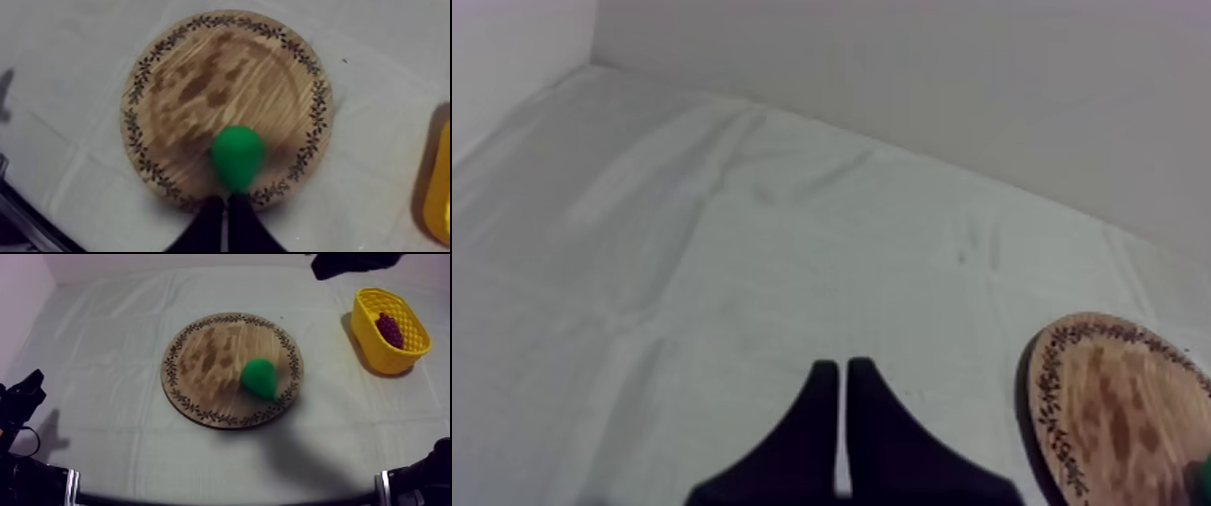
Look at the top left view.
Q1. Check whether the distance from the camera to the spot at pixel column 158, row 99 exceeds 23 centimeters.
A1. yes

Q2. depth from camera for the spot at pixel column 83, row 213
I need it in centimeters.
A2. around 44.6 centimeters

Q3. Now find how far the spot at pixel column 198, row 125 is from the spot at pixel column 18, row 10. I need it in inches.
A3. around 18.4 inches

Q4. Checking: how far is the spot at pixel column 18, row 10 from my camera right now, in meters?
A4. around 0.545 meters

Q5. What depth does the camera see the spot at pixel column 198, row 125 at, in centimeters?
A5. around 45.4 centimeters

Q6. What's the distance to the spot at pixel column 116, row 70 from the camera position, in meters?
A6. around 0.489 meters

